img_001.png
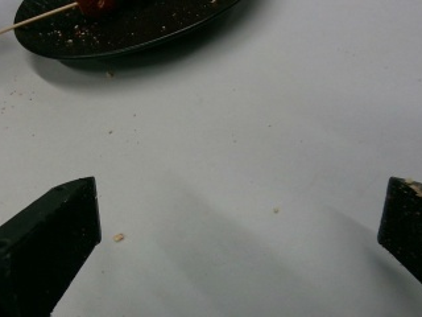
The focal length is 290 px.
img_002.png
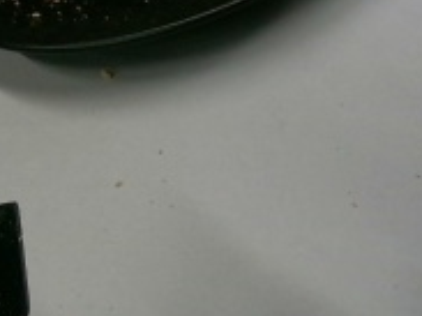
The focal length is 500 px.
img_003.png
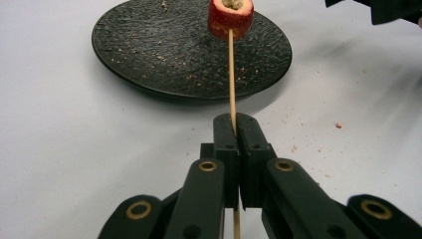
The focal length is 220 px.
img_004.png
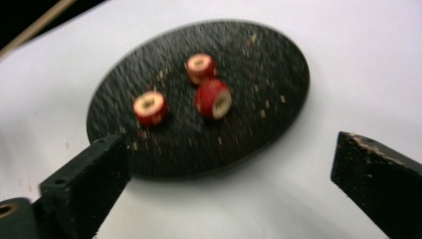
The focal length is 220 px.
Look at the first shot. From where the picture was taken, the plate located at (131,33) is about 20 cm away.
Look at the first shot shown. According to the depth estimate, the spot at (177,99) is 17 cm from the camera.
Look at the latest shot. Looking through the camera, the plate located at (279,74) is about 19 cm away.
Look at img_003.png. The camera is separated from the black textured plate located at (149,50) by 22 cm.
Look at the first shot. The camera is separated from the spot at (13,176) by 16 cm.
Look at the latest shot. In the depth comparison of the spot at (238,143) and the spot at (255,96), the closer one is the spot at (238,143).
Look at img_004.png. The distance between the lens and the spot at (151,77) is 24 cm.
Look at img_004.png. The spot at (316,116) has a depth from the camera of 18 cm.
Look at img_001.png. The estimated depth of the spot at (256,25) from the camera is 20 cm.
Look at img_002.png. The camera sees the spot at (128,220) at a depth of 15 cm.
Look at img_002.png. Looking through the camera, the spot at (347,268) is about 13 cm away.
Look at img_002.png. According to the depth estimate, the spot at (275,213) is 14 cm from the camera.
